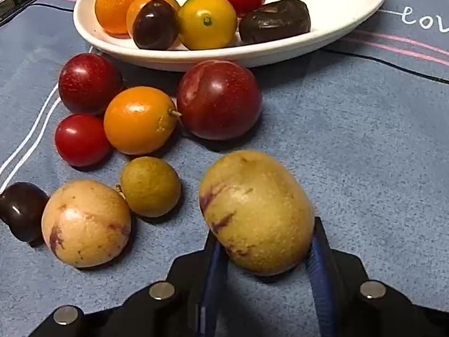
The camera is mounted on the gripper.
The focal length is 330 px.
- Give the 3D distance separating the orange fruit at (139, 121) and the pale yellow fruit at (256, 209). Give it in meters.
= 0.081
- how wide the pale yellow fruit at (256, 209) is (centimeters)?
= 3.1
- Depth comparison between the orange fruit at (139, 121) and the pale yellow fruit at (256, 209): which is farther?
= orange fruit
